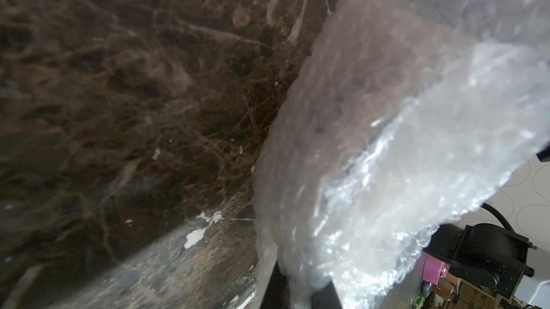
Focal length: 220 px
Right now, the bubble wrap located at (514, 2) is 10.8 cm from the gripper tips.
